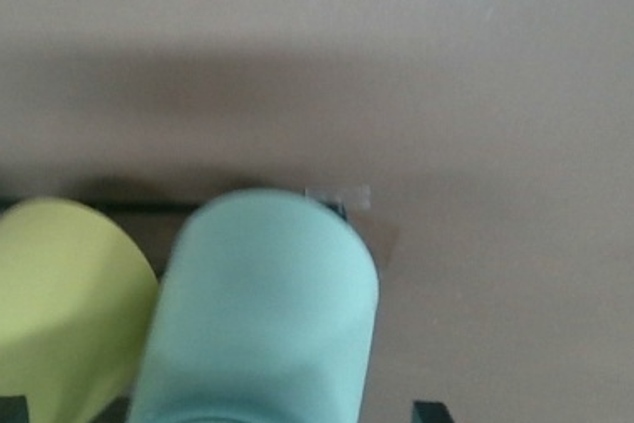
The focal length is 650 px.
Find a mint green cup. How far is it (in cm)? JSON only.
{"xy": [257, 386], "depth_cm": 16.1}
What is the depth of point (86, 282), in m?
0.200
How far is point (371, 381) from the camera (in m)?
0.332
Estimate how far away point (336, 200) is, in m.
0.306
